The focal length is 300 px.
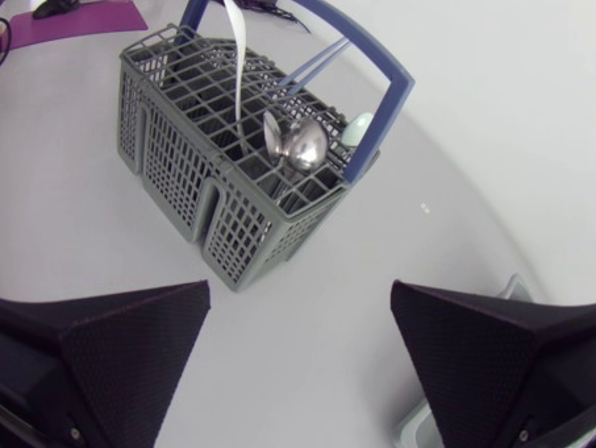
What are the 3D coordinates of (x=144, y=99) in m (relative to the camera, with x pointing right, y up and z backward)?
(-0.125, 0.099, -0.203)

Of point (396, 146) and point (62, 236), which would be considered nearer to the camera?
point (62, 236)

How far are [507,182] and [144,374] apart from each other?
30.00 inches

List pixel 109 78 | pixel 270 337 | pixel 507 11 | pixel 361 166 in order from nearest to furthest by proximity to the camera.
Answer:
1. pixel 361 166
2. pixel 270 337
3. pixel 109 78
4. pixel 507 11

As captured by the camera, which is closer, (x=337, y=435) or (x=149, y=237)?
(x=337, y=435)

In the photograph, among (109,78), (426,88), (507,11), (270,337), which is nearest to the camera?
(270,337)

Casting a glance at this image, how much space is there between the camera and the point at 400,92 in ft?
0.52

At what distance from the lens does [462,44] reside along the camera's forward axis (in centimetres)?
54.9

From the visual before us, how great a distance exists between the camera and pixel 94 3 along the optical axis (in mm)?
465

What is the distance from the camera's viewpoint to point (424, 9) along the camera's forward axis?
0.58 m

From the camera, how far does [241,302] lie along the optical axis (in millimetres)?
256

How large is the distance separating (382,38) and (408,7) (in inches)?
4.96

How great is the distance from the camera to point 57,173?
0.23 metres

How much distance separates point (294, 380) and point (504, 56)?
74.8 centimetres

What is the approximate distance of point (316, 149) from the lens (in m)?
0.19

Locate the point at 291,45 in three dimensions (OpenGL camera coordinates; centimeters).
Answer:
(-2.0, 47.4, -69.7)

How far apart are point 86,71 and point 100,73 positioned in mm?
27

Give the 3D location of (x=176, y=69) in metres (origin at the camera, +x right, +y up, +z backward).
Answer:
(-0.109, 0.136, -0.225)

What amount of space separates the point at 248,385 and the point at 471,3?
2.779 ft

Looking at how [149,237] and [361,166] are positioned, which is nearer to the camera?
[361,166]

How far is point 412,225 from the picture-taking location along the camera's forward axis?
43.5 centimetres

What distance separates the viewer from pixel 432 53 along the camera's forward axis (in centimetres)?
61.6

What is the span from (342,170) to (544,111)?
61.1 cm
